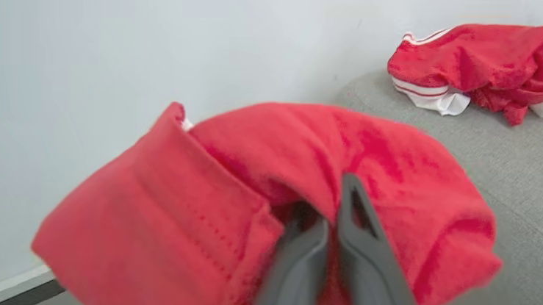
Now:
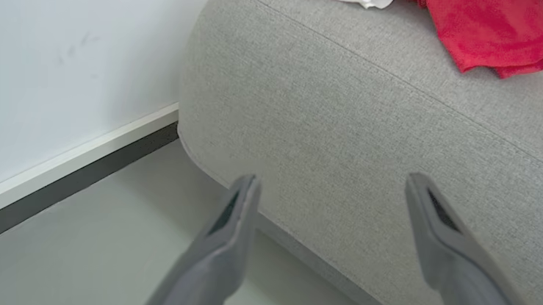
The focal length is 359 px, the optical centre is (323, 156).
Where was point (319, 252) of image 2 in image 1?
hidden
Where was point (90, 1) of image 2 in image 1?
[258, 95]
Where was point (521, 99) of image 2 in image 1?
out of view
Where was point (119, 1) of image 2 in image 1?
[275, 93]
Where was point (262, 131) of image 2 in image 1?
hidden
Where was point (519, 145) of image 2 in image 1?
out of view
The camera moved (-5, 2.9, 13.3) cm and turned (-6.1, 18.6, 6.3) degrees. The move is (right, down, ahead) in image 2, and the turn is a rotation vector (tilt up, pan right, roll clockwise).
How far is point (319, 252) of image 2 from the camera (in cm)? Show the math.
Same point in image 1: hidden, so can't triangulate
Estimated depth ≈ 39.9 cm
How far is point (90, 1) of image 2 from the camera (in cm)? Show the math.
Same point in image 1: (258, 95)
Lens distortion: too large to triangulate
Estimated depth ≈ 37.3 cm
